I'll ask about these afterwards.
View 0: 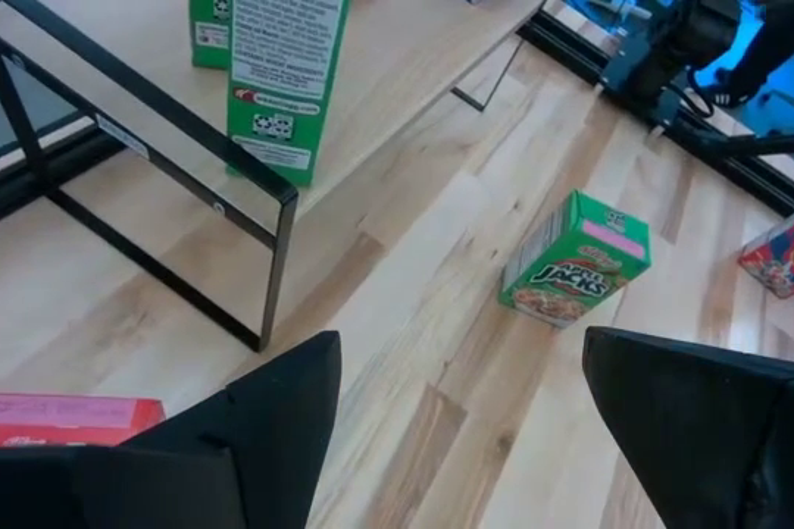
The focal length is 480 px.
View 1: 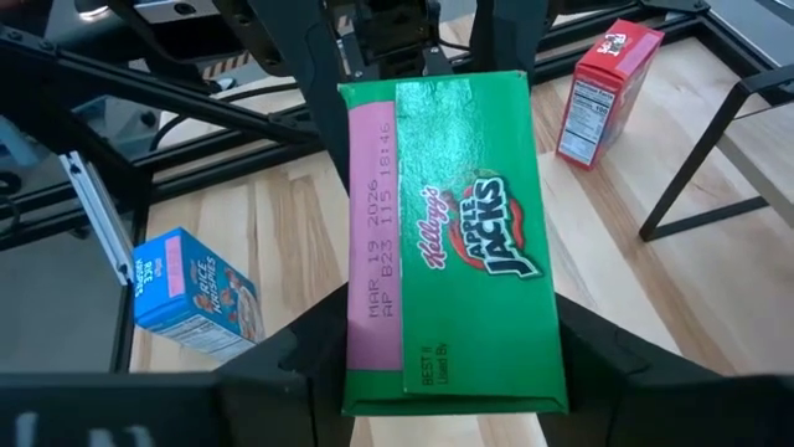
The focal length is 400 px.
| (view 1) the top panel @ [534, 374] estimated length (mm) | 66 |
